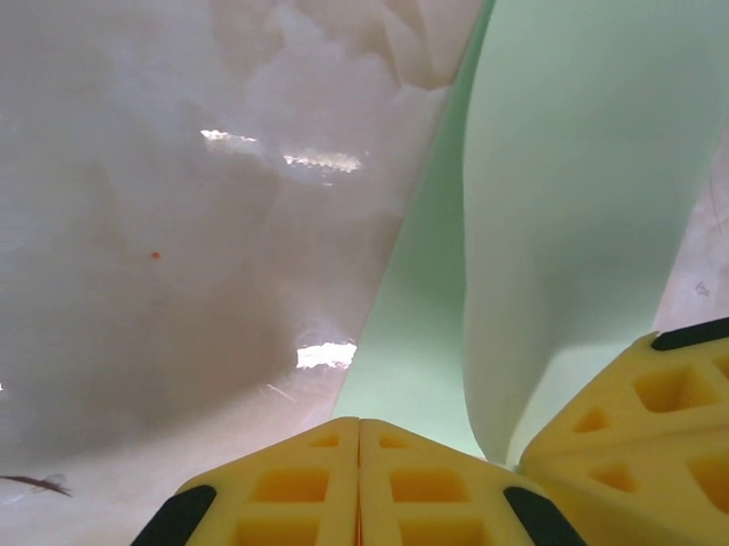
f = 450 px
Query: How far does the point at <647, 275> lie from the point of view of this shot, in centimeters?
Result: roughly 16.6 centimeters
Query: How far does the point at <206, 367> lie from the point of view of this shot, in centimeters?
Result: roughly 9.7 centimeters
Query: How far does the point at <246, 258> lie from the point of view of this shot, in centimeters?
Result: roughly 9.4 centimeters
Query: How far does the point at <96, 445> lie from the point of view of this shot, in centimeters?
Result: roughly 9.2 centimeters
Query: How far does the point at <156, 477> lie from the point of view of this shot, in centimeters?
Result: roughly 10.0 centimeters
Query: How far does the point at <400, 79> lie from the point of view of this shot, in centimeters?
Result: roughly 9.7 centimeters
